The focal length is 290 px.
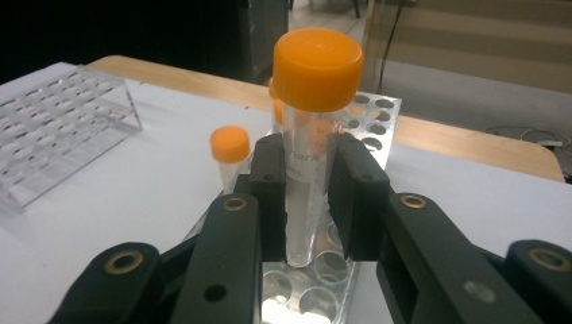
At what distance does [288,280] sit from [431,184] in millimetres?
223

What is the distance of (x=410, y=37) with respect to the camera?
1294 mm

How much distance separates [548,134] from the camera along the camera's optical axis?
5.059 feet

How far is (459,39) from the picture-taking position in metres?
1.23

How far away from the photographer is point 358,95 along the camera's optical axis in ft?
0.99

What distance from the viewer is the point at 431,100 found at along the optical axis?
5.922 ft

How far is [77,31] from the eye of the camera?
3.544ft

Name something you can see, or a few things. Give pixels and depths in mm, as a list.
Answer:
- orange-capped tube [310, 145]: 76 mm

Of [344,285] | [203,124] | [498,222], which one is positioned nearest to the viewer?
[344,285]

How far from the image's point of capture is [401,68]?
215.9 centimetres

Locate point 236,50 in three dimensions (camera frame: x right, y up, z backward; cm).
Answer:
(-25.2, 57.4, -151.1)

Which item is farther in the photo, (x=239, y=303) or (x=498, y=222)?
(x=498, y=222)

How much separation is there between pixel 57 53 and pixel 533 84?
6.056ft

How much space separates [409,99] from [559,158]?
2.569ft

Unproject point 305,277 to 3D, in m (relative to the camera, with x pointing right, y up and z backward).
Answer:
(0.011, -0.061, -0.156)

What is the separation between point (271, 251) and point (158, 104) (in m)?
0.41

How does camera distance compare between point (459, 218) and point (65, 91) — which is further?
point (65, 91)

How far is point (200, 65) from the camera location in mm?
1496
